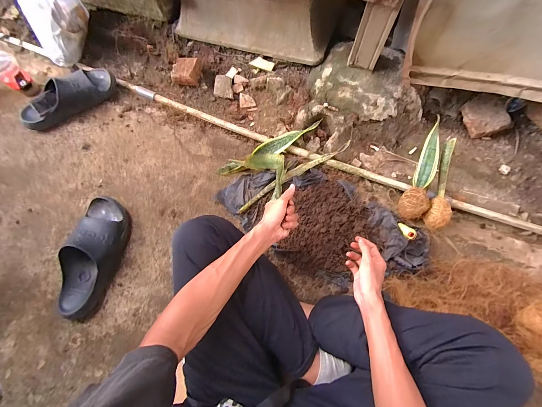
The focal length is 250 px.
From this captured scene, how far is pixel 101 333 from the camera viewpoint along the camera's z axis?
0.626 meters

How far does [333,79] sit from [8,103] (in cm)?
109.0

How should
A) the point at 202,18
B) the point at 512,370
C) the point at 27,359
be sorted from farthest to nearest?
the point at 202,18, the point at 27,359, the point at 512,370

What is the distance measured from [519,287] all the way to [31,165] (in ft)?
4.549

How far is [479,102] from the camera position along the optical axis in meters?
0.784

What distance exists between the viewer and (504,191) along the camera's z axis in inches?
29.03

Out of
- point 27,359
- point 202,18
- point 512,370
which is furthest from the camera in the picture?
point 202,18

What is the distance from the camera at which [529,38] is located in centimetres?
55.3

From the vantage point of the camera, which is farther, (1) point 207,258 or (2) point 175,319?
(1) point 207,258

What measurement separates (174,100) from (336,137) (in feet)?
1.797

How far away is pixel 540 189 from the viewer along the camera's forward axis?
2.463 ft

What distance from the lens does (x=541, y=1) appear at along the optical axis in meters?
0.502

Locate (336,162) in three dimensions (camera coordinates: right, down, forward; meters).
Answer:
(0.194, -0.121, 0.737)

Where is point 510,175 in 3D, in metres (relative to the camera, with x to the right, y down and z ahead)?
(0.736, -0.087, 0.763)

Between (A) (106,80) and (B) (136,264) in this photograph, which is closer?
(B) (136,264)

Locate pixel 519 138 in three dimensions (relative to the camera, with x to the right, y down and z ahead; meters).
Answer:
(0.791, -0.206, 0.788)

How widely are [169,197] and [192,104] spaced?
32.3 centimetres

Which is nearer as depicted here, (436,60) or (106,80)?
(436,60)

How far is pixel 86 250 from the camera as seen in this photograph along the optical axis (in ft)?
2.003

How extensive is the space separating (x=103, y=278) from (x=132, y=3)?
0.905m

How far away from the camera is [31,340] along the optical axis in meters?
0.628

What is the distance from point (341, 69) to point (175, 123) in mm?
549

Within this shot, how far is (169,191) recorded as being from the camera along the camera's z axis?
746mm
